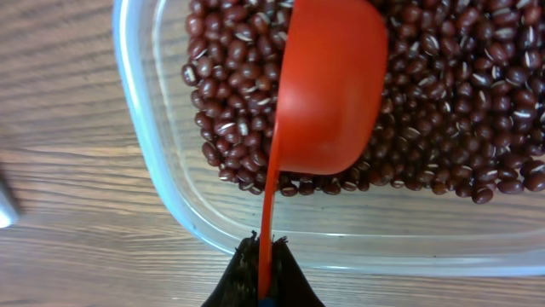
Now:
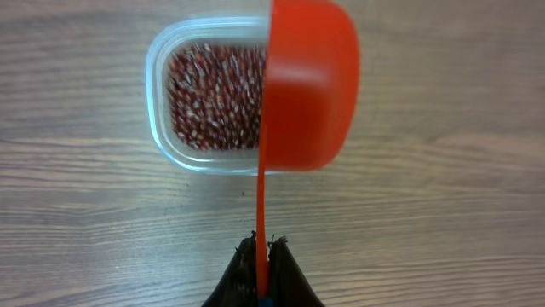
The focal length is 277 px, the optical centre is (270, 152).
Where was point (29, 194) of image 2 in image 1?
[66, 212]
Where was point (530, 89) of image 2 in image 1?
out of view
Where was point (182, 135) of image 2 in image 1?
[229, 171]
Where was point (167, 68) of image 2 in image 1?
[183, 39]
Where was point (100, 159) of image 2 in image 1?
[133, 174]
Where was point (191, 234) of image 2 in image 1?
hidden
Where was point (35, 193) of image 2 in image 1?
[71, 211]
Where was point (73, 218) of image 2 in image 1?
[117, 242]
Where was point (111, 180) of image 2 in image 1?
[150, 202]
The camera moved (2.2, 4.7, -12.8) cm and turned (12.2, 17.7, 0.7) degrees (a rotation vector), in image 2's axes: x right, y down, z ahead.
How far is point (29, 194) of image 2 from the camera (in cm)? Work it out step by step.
In image 1: (66, 212)
Lens distortion: small
Corrected for the turn = (66, 212) rotated by (-12.2, -17.7, -0.7) degrees = (-145, 322)
Disparity in x = -145 − 29 = -174 px
Pixels from centre = -145 − 270 = -415 px
Depth = (focal length × move right − pixels from centre × move ahead) / disparity = (277 × 2.2 − (-415) × (-12.8)) / (-174) = (609.4 − 5312) / (-174) = -4702.6 / (-174) = 27.0 cm
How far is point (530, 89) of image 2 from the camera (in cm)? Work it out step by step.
In image 1: out of view, so can't triangulate
Estimated depth ≈ 32.7 cm
